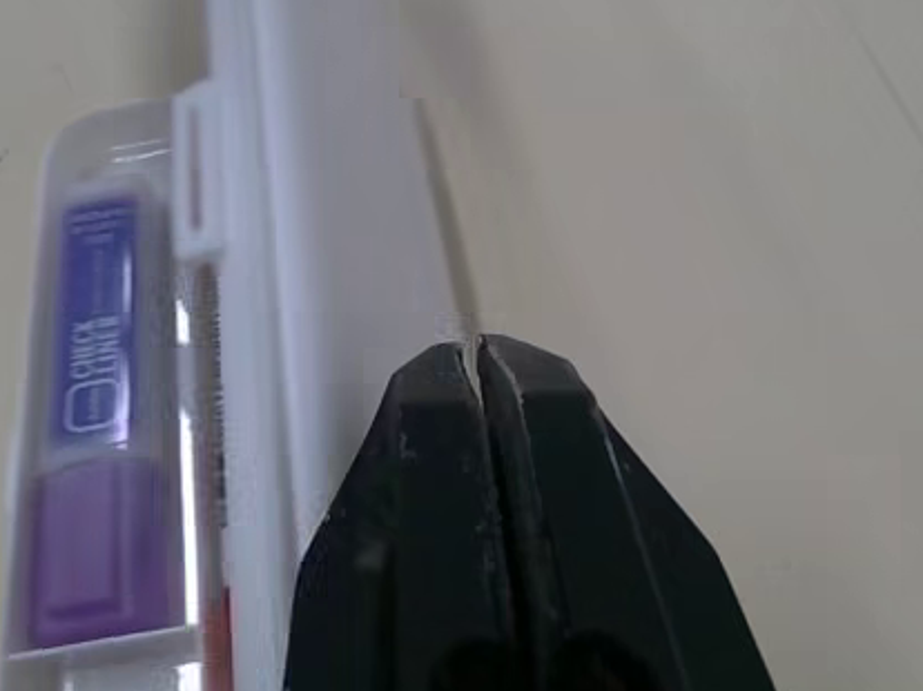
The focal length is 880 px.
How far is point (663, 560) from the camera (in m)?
0.062
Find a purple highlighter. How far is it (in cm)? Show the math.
Location: (103, 578)
Edge pixels: (47, 414), (172, 414)
Apparent size = 172 - 47 = 125 px
Physical size: about 2.7 cm
Depth = focal length * physical size / apparent size = 880 * 2.7 / 125 = 19.0 cm
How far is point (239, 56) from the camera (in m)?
0.131
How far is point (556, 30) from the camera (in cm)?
26.9
